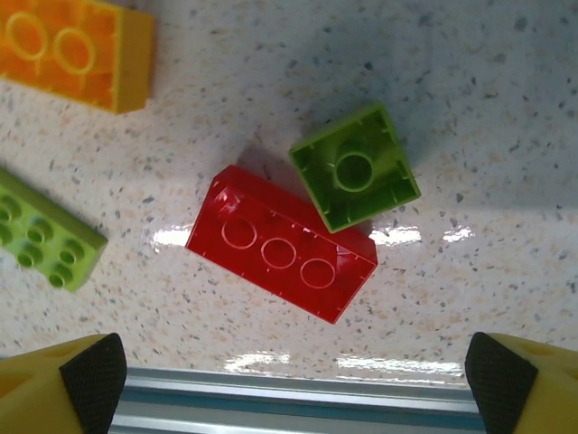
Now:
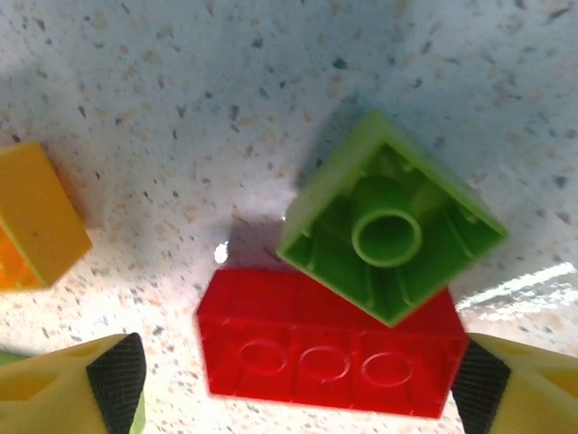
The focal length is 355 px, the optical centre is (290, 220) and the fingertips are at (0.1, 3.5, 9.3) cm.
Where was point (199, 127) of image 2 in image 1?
[265, 62]
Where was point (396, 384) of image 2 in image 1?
[318, 287]
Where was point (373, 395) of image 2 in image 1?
[298, 291]
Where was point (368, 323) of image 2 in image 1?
[319, 228]
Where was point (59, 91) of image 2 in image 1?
out of view
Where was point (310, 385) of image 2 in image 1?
[260, 268]
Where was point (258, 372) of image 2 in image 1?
[229, 244]
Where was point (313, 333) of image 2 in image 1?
[283, 224]
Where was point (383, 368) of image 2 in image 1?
[314, 271]
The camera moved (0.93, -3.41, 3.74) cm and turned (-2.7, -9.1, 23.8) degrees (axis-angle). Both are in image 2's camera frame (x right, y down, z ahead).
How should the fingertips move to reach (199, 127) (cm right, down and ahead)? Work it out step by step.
Same point in image 1: (265, 62)
Lens distortion: small
Without the rotation = (265, 62) rotated by (2.7, 9.1, -23.8) degrees = (254, 57)
Parallax in y = 57 - 127 = -70 px
Pixels from centre = 57 - 220 = -163 px
Depth = (focal length * move down - pixels from centre * move ahead) / parallax = (355 * (-3.41) - (-163) * 3.74) / (-70) = (-1210.55 - (-609.62)) / (-70) = -600.93 / (-70) = 8.6 cm
Right of the camera = (x - centre x) * depth / focal length = (199 - 290) * 8.6 / 355 = -2.2 cm
Down from the camera = (y - centre y) * depth / focal length = (127 - 220) * 8.6 / 355 = -2.3 cm
Offset = (right, down, depth) - fingertips = (-2.2, -2.3, 8.6) - (0.1, 3.5, 9.3) = (-2.3, -5.8, -0.7) cm
Between the fingers? no
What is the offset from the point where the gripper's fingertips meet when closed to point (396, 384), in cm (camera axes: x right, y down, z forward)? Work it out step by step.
Same point in image 1: (318, 287)
Lens distortion: small
Without the rotation = (318, 287) rotated by (2.7, 9.1, -23.8) degrees = (396, 243)
Parallax in y = 243 - 384 = -141 px
Pixels from centre = 243 - 220 = 23 px
Depth = (focal length * move down - pixels from centre * move ahead) / parallax = (355 * (-3.41) - 23 * 3.74) / (-141) = (-1210.55 - 86.02) / (-141) = -1296.57 / (-141) = 9.2 cm
Right of the camera = (x - centre x) * depth / focal length = (396 - 290) * 9.2 / 355 = 2.7 cm
Down from the camera = (y - centre y) * depth / focal length = (384 - 220) * 9.2 / 355 = 4.3 cm
Offset = (right, down, depth) - fingertips = (2.7, 4.3, 9.2) - (0.1, 3.5, 9.3) = (2.6, 0.8, -0.1) cm
Between the fingers? maybe
